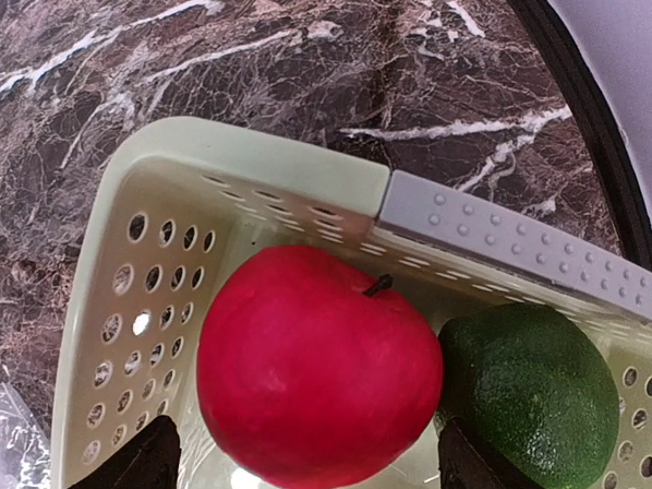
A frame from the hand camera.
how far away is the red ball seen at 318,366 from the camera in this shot 8.1 centimetres
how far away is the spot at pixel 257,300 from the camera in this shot 9.0 centimetres
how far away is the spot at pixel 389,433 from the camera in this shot 8.5 centimetres
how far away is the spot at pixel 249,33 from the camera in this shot 16.6 centimetres
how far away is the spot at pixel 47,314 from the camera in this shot 16.6 centimetres
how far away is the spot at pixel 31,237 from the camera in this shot 16.9 centimetres
